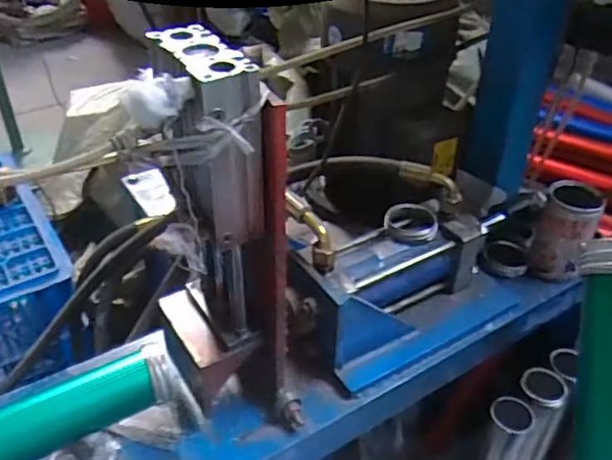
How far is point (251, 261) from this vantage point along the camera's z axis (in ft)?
1.530

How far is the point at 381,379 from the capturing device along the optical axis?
59.7cm

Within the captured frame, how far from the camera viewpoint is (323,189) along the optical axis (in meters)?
0.926

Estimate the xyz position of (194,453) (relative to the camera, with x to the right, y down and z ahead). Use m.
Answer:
(-0.102, 0.205, 0.530)

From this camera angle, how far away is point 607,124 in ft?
3.426

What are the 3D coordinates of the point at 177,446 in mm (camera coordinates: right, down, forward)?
(-118, 199, 533)

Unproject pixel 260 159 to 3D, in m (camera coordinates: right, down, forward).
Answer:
(-0.032, -0.049, 0.406)

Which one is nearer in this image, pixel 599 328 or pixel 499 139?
pixel 599 328

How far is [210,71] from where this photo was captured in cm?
35.6

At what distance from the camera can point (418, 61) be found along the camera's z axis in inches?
29.44

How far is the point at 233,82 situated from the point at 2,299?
0.670 metres

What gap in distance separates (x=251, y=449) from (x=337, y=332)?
135mm

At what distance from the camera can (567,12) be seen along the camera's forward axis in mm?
671

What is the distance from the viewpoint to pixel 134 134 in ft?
1.481

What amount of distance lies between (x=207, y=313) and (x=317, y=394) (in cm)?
14.8

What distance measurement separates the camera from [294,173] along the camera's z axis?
2.261 feet

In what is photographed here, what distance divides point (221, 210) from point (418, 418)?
0.670 meters

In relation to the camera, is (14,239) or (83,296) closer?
(83,296)

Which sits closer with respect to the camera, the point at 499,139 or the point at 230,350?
the point at 230,350

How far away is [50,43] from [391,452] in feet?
7.901

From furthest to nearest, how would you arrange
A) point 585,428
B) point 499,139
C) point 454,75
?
1. point 454,75
2. point 499,139
3. point 585,428

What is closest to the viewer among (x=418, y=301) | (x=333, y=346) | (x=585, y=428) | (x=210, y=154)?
(x=585, y=428)

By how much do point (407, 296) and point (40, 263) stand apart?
59.2 cm
